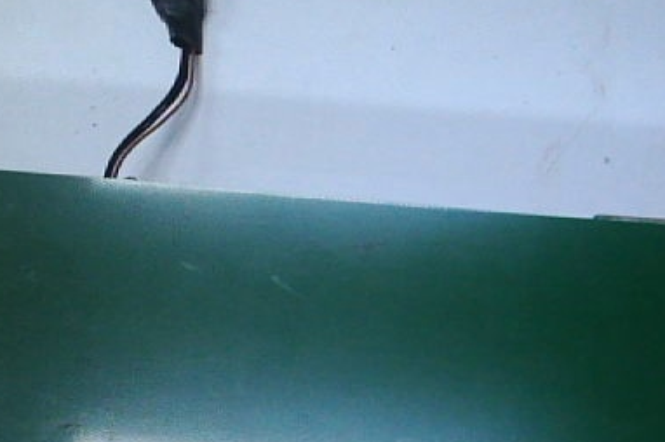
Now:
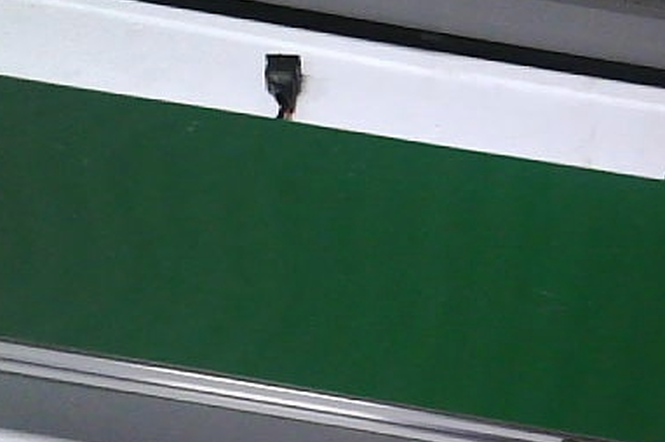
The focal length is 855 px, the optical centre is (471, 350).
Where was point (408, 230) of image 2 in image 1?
[349, 361]
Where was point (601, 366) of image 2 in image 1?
out of view
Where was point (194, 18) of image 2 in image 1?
out of view
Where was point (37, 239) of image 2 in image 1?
out of view
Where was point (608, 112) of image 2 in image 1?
out of view
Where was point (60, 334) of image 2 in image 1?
out of view
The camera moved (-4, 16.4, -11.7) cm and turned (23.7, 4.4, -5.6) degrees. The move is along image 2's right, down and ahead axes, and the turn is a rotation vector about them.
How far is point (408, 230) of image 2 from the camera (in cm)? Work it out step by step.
Same point in image 1: (349, 361)
Lens distortion: small
Without the rotation = (349, 361) rotated by (-23.7, -4.4, 5.6) degrees = (246, 724)
Disparity in y = 724 − 230 = 494 px
Pixels from centre = 724 − 350 = 374 px
Depth = (focal length × move down − pixels from centre × move ahead) ÷ disparity = (855 × 16.4 − 374 × (-11.7)) ÷ 494 = (14022 − (-4375.8)) ÷ 494 = 18397.8 ÷ 494 = 37.2 cm
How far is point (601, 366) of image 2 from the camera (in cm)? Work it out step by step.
Same point in image 1: out of view, so can't triangulate
Estimated depth ≈ 33.7 cm
